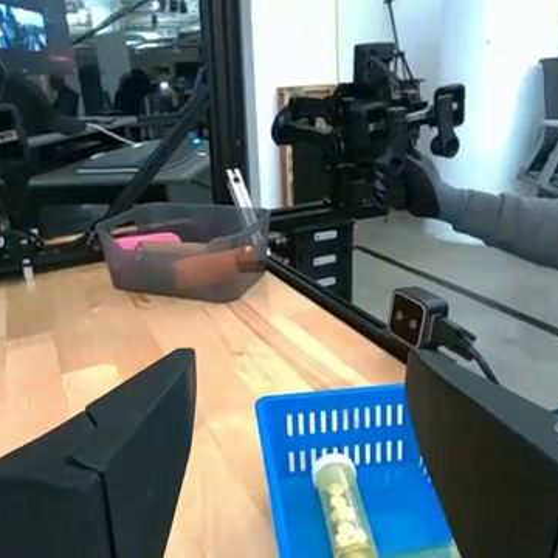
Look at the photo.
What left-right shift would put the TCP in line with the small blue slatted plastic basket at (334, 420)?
Should be 46 millimeters to the right.
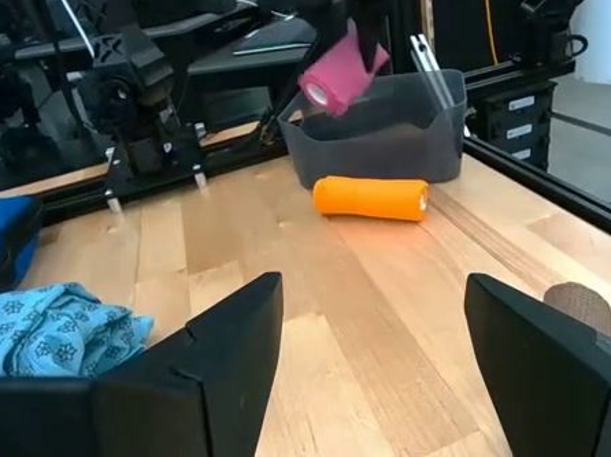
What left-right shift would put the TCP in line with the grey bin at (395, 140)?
Should be 56 millimeters to the right.
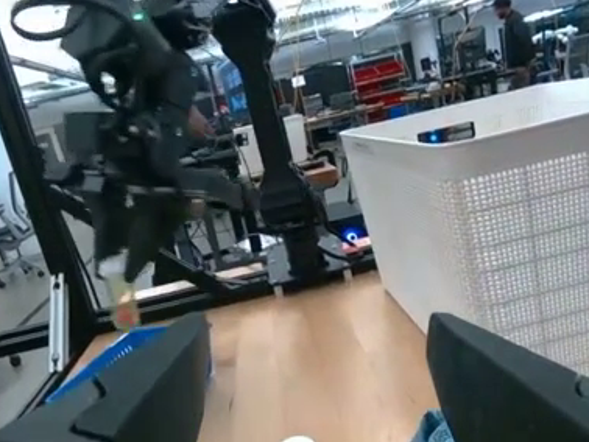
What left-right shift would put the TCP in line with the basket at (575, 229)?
Should be 197 millimeters to the right.
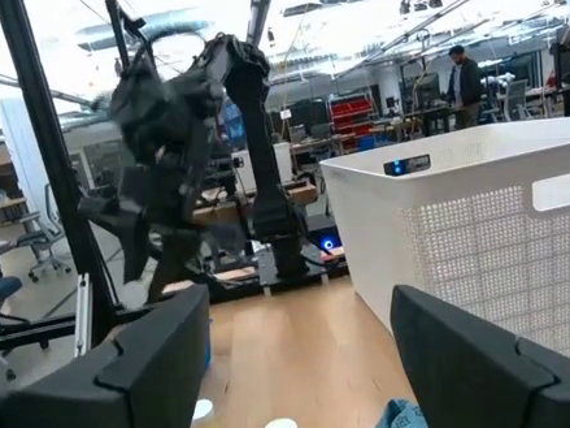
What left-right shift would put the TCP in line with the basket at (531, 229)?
Should be 212 millimeters to the right.
